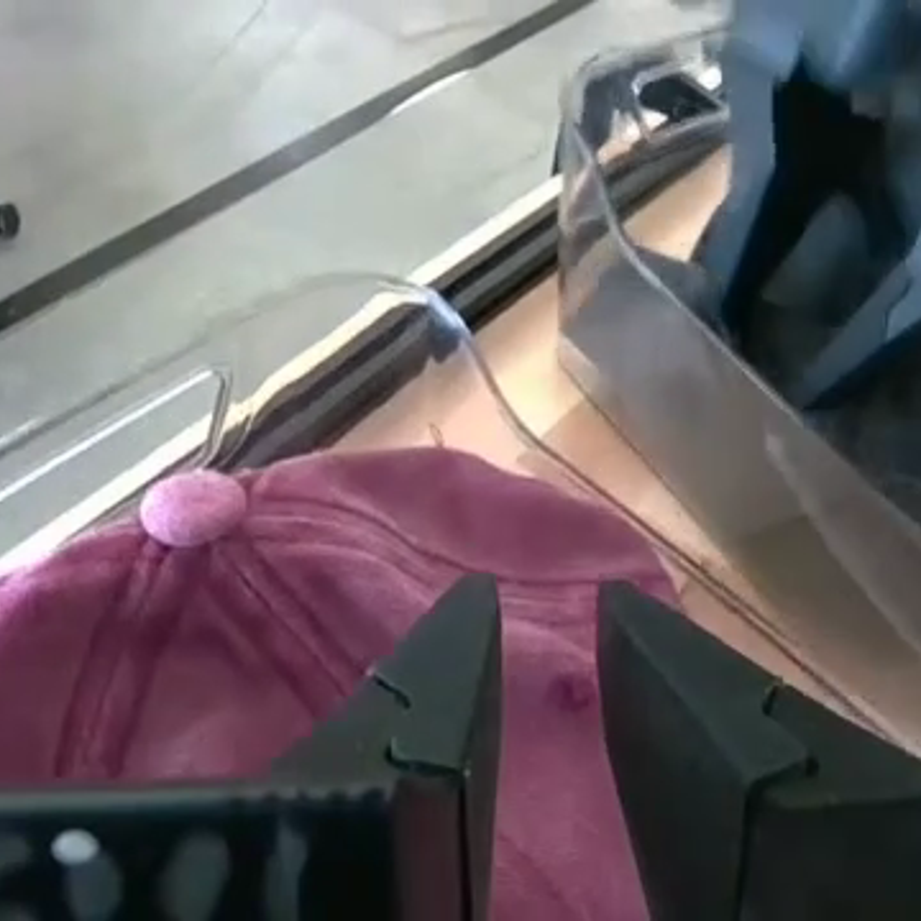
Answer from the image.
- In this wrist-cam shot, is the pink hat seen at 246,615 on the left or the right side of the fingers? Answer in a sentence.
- Relative to my fingers, the pink hat seen at 246,615 is on my left.
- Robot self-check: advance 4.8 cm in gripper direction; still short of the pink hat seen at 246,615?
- no
